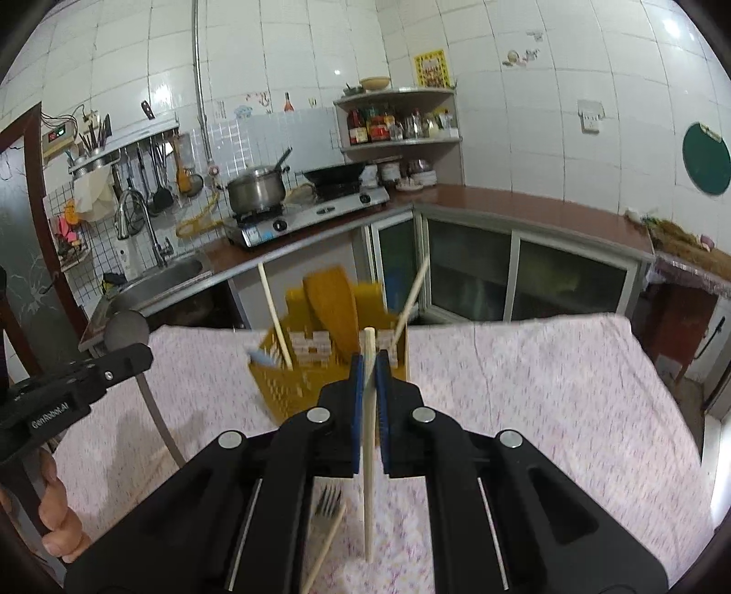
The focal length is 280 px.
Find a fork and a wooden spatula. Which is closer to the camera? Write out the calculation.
Fork: at (331, 506), depth ≈ 22.5 cm
Wooden spatula: at (328, 291), depth ≈ 28.3 cm
Comparison: 22.5 < 28.3
Answer: fork
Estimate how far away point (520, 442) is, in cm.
6.1
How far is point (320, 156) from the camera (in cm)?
155.1
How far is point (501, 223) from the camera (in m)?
0.996
